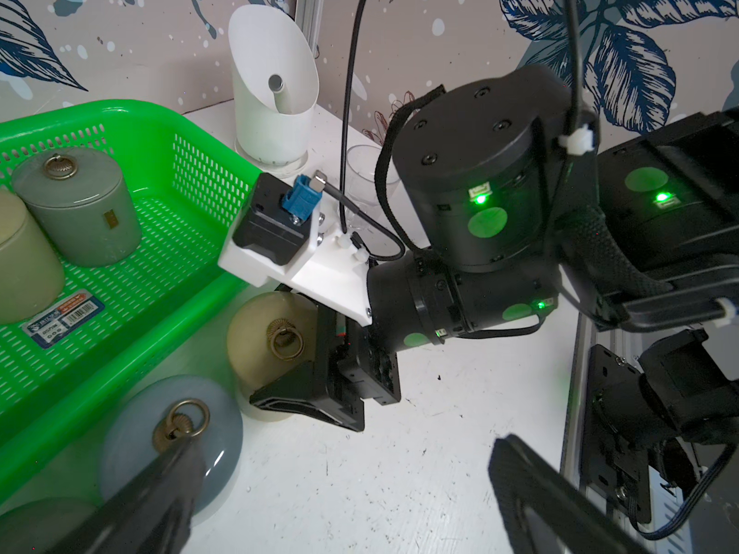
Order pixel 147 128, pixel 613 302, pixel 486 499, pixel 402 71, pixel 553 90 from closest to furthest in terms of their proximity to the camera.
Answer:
1. pixel 553 90
2. pixel 613 302
3. pixel 486 499
4. pixel 147 128
5. pixel 402 71

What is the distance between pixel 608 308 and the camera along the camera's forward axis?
14.1cm

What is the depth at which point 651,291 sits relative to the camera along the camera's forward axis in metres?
0.131

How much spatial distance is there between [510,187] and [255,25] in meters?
0.437

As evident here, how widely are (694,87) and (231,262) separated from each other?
637 mm

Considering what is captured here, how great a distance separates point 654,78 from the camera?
464 millimetres

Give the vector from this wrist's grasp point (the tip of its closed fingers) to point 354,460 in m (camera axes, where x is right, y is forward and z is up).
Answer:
(-0.009, 0.196, -0.111)

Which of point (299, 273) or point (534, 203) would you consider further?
point (299, 273)

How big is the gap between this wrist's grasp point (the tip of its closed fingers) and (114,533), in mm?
58

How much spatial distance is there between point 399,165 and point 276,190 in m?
0.061

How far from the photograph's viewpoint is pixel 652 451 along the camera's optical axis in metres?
0.389

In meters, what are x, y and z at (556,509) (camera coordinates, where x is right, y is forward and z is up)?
(0.041, 0.073, -0.049)

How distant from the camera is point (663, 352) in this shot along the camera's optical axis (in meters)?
0.342

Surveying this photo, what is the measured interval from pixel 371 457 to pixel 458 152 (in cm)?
27.3

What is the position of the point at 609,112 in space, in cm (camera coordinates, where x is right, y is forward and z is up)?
(37.1, 50.6, 23.9)

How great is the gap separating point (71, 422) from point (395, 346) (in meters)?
0.192

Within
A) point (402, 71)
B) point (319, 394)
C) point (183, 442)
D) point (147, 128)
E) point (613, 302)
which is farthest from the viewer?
point (402, 71)

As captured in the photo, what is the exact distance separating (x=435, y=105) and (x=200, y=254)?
32.3cm

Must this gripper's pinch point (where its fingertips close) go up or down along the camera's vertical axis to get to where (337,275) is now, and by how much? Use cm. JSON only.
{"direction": "up", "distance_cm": 5.0}

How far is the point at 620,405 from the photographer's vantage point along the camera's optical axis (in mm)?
383

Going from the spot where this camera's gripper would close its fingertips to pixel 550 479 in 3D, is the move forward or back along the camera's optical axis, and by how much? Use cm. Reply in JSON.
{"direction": "back", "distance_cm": 1.8}

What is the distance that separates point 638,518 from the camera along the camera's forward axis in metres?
0.339

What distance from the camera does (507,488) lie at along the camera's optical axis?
9.3 centimetres

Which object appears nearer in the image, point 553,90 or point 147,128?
point 553,90

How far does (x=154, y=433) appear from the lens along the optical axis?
176 mm

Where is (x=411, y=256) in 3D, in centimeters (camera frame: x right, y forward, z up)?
(2.5, 19.7, 1.2)

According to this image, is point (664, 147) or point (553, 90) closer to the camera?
point (553, 90)
